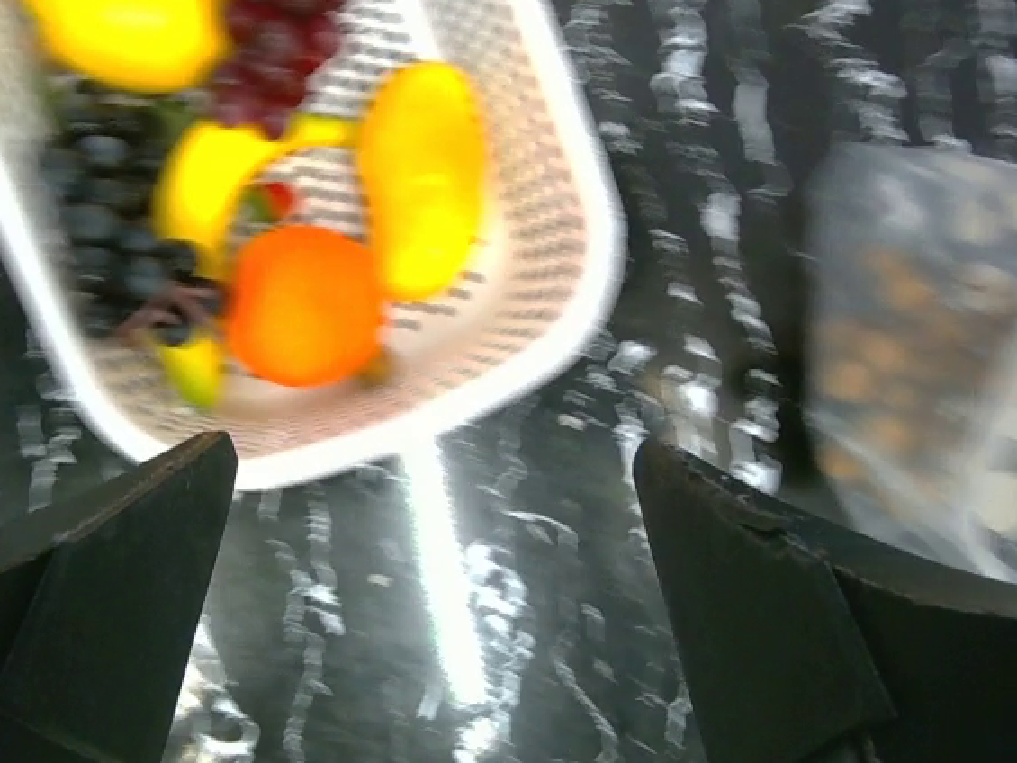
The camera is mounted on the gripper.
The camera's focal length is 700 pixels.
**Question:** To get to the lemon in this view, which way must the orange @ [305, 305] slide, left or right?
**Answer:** Left.

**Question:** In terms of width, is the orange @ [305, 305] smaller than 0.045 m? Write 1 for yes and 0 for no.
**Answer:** 0

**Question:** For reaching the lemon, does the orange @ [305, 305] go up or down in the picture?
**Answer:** Up.

